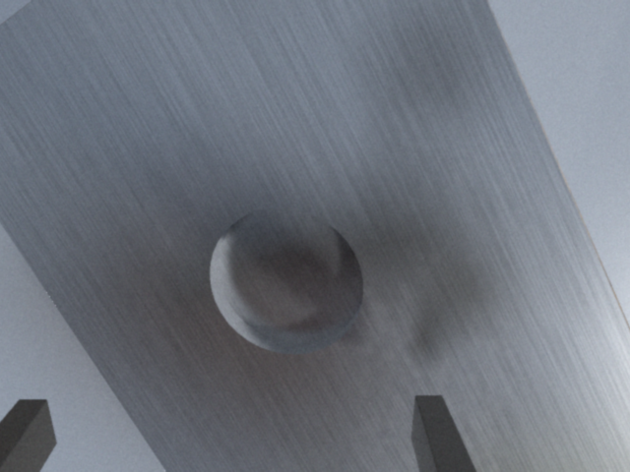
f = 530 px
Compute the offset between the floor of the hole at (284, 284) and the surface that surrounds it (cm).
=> 0.7 centimetres
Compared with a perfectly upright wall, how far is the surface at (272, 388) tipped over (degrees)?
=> 90 degrees
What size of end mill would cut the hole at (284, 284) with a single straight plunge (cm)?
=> 4.6 centimetres
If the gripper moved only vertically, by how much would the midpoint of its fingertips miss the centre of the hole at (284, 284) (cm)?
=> 2.6 centimetres
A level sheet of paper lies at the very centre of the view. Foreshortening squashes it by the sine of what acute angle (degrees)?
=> 69 degrees
